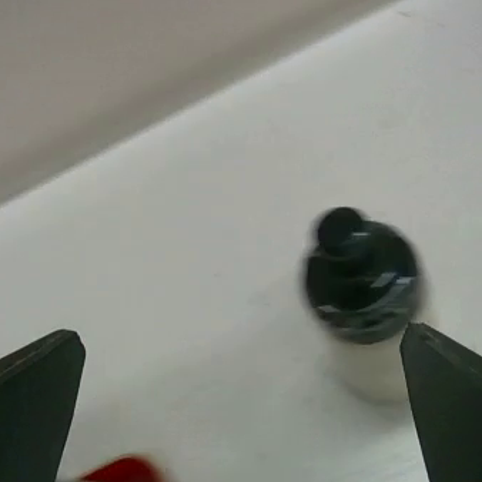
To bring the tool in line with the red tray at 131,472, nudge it left.
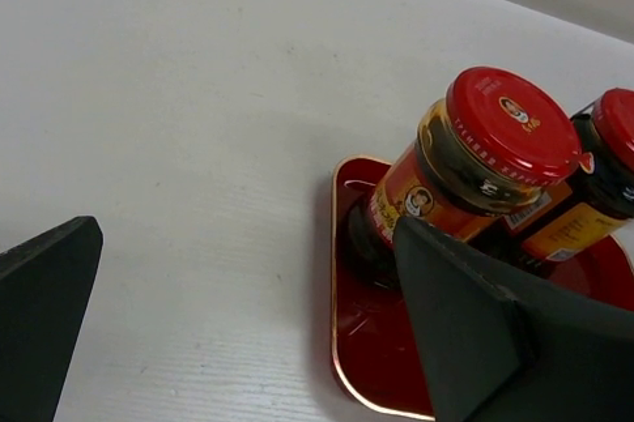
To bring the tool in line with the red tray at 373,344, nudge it right.
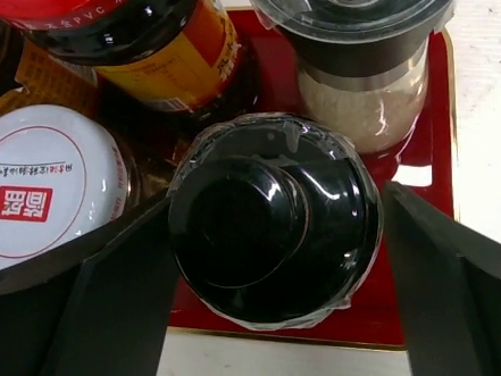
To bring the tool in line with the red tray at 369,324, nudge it right.
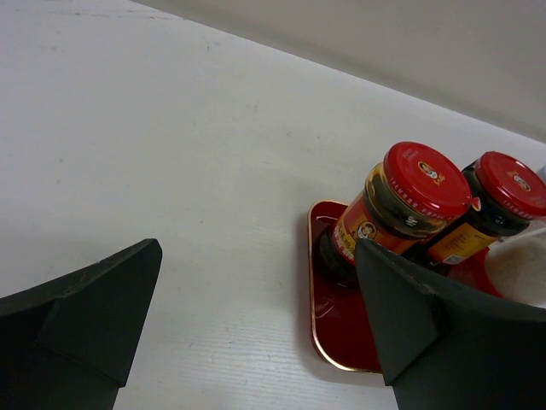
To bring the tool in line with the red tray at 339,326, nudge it right.
